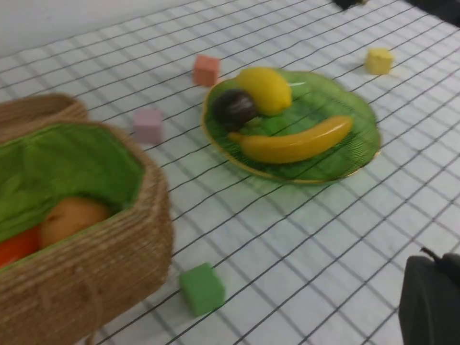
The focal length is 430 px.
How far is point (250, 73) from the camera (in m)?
0.625
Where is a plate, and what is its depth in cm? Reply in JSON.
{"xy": [323, 101], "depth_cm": 68.0}
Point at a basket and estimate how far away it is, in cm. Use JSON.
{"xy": [44, 301], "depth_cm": 33.2}
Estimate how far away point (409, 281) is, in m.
0.111
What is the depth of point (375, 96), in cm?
72.2
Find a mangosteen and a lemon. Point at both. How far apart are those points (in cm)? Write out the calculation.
Mangosteen: at (234, 108), depth ≈ 58.0 cm
Lemon: at (259, 80), depth ≈ 61.4 cm
Difference in the image plane ≈ 5.6 cm
Depth difference = 61.4 − 58.0 = 3.4 cm
Distance = √(difference in the image plane² + depth difference²) = √(5.6² + 3.4²) = 6.6 cm
